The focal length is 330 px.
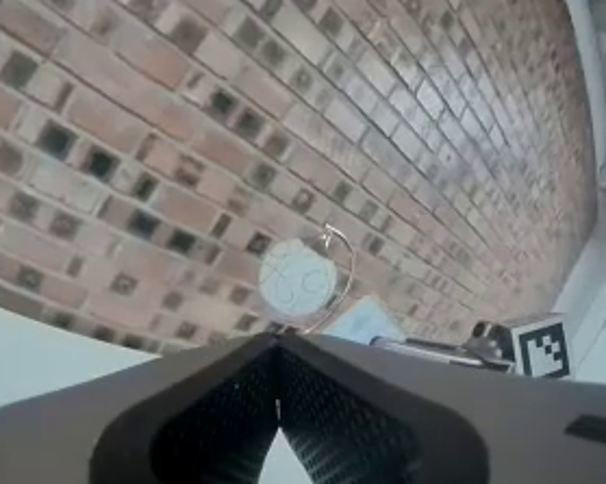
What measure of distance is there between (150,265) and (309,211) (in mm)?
335

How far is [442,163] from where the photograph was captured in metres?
0.859

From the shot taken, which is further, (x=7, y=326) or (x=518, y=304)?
(x=518, y=304)

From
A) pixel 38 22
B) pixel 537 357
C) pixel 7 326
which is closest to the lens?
pixel 537 357

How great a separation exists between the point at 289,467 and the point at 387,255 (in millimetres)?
562

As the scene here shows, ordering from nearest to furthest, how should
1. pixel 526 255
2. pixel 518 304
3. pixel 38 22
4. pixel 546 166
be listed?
pixel 38 22, pixel 546 166, pixel 526 255, pixel 518 304

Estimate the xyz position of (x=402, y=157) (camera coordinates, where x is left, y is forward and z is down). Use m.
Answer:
(-0.246, 0.764, -0.199)

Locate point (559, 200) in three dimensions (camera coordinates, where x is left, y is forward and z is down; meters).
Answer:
(-1.431, 1.596, -0.163)

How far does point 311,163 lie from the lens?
25.11 inches

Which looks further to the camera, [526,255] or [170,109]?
[526,255]

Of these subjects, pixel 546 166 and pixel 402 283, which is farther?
pixel 546 166

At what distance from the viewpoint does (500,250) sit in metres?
1.347

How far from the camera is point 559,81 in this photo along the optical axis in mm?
1094

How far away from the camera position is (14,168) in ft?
1.241

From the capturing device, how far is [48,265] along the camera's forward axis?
0.476 meters

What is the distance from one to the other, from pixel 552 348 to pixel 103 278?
64.0 centimetres

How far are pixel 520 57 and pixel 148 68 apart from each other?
1.124 m

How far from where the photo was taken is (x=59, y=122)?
0.383 metres

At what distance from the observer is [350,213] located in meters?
0.758

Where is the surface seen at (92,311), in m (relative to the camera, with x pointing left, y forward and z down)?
(0.388, 0.556, 0.146)

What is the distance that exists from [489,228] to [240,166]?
1.045m

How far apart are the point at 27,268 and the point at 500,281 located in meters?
1.762

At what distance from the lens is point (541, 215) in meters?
1.502
